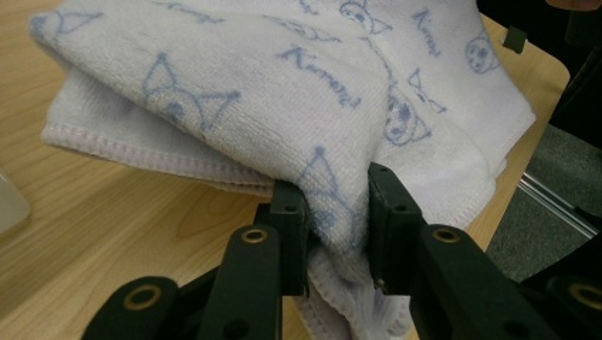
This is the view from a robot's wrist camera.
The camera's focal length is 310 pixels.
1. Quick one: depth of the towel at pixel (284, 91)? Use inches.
3.3
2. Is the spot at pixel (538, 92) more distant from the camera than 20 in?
No
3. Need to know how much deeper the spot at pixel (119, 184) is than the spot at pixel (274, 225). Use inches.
3.3
